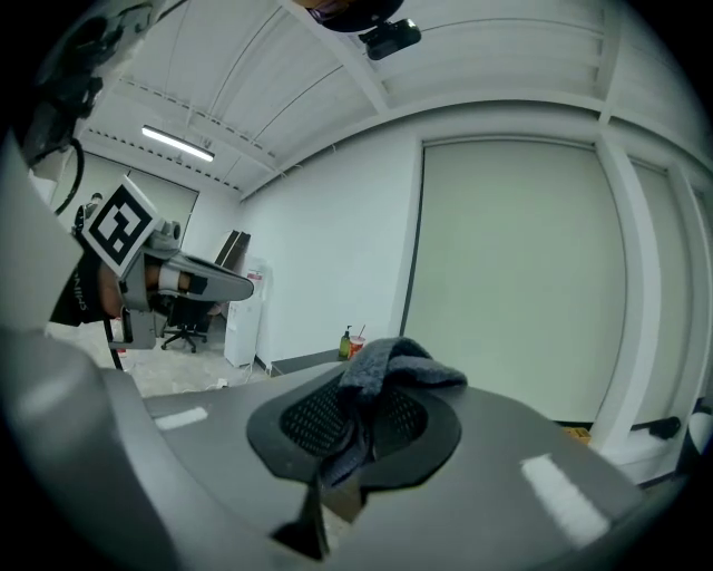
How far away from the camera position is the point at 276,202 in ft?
6.62

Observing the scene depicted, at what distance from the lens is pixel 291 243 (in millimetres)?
1632

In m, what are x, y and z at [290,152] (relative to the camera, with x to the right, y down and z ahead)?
(-0.944, -1.712, 1.805)

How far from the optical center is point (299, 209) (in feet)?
5.49

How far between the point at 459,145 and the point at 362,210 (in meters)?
0.96

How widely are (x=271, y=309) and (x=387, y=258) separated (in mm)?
1381

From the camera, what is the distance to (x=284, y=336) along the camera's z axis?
1474 millimetres

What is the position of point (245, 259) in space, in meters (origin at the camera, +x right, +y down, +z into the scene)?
(-1.316, -0.242, 1.676)

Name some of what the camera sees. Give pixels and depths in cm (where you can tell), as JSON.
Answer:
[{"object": "tall pale green door panel", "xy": [507, 268], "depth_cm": 78.0}, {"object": "cloth", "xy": [398, 363]}]

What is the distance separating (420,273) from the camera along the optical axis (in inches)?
42.50

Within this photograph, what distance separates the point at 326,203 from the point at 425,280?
1.09 m

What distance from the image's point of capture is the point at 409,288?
1.11 m

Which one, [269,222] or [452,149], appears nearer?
[452,149]

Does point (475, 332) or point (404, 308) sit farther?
point (404, 308)

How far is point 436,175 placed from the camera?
1082 mm

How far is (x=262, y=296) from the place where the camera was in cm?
177.0

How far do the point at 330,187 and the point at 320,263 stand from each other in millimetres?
752

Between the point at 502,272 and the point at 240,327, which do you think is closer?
the point at 502,272
